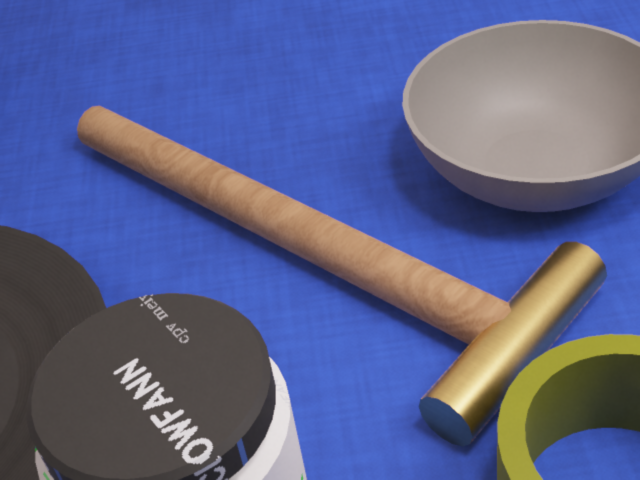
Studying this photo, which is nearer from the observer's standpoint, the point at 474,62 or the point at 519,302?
the point at 519,302

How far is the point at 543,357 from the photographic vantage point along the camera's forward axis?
0.39 m

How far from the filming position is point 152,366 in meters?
0.29

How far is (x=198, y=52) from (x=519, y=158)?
238 millimetres

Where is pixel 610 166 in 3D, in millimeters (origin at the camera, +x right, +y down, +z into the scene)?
(153, -39, 531)

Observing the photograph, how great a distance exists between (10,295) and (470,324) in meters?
0.23

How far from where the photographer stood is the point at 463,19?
661 mm

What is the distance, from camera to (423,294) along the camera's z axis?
45.7 centimetres

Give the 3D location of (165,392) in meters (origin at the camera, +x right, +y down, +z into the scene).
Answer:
(-0.043, 0.042, 0.281)

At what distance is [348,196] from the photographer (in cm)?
54.6

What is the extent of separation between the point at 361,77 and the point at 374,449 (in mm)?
275

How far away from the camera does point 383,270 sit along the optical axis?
0.47 meters

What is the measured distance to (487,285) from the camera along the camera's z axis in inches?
19.18

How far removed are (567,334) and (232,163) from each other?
0.22 m

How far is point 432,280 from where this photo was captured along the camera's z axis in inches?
18.05

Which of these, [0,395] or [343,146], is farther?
[343,146]

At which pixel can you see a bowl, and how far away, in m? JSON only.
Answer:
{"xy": [530, 113], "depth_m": 0.570}

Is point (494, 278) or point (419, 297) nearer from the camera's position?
point (419, 297)
